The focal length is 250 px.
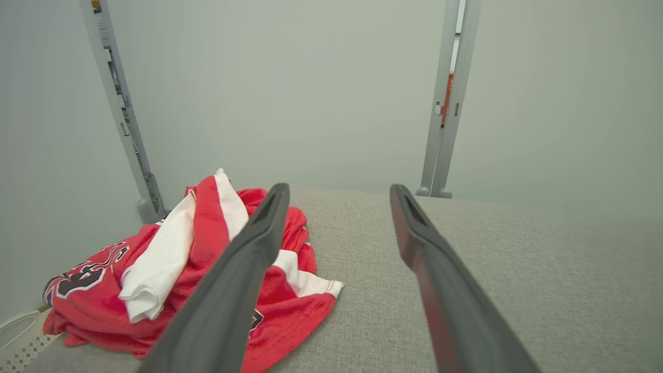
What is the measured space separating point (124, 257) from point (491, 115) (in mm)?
830

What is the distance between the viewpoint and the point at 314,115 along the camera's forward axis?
30.19 inches

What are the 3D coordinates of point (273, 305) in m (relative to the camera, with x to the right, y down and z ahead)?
(-0.053, 0.117, 0.231)

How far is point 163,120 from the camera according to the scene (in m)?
0.85

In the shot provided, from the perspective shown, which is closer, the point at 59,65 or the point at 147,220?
the point at 59,65

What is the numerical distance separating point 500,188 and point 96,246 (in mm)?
1109

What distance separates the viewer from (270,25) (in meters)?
0.69

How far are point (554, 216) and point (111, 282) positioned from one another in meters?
0.62

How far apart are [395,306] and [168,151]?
939 millimetres

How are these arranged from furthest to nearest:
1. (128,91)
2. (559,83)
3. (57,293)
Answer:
(128,91), (559,83), (57,293)

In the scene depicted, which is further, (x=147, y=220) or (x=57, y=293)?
(x=147, y=220)

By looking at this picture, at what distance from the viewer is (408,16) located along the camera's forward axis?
0.63 metres

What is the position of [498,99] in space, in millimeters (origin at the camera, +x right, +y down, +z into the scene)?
(449, -211, 669)

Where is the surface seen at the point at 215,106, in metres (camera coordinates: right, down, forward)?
(-0.370, -0.229, 0.804)

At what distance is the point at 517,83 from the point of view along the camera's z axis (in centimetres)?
64.5

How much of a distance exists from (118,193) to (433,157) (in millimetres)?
874

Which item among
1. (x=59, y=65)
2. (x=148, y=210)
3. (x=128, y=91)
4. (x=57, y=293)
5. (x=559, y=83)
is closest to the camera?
(x=57, y=293)

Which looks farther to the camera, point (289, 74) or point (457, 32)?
point (289, 74)

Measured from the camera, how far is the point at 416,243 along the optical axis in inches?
3.16

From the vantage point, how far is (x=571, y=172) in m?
0.71

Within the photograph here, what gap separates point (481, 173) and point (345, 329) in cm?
69.8

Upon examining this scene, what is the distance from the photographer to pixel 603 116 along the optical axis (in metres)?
0.64

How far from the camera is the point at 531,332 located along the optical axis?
0.23 metres
